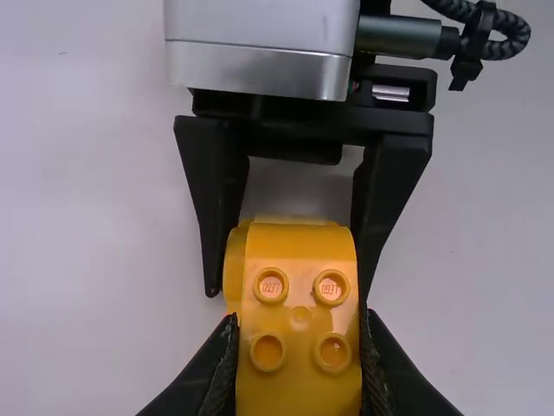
Q1. what is distance between pixel (368, 126) and the curved yellow block @ (299, 373)
A1. 8.8cm.

Q2. Estimate the camera's range to the curved yellow block @ (299, 373).
A2. 8.6cm.

Q3. Does pixel (38, 316) lie beyond 30cm of the camera?
A3. Nope.

Q4. camera to pixel (77, 285) distance pls
A4. 17.0cm.

Q5. Pixel (368, 126) or pixel (92, 183), farther from camera?
A5. Pixel (92, 183).

